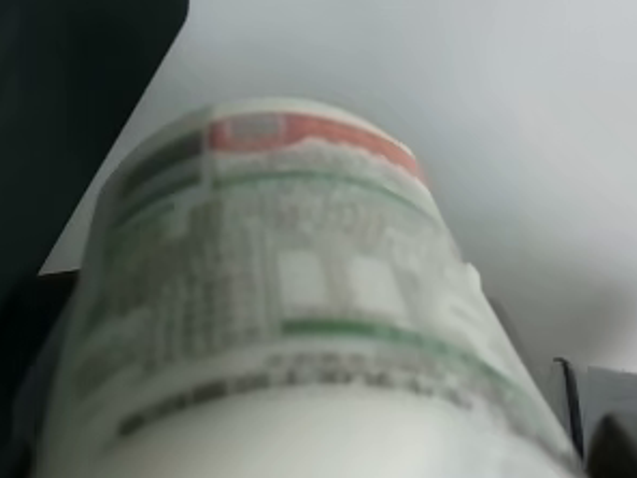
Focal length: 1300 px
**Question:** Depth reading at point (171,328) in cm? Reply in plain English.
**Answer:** Approximately 11.1 centimetres.

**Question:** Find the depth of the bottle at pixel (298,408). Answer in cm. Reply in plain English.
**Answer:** About 9.8 centimetres from the camera.

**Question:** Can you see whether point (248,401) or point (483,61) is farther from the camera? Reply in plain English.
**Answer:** point (483,61)

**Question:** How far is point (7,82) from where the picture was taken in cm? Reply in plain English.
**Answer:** Point (7,82) sits about 44.6 centimetres away.

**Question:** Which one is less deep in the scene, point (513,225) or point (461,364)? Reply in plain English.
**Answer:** Should be point (461,364).

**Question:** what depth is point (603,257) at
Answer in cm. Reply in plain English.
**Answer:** The depth is 61.9 centimetres.

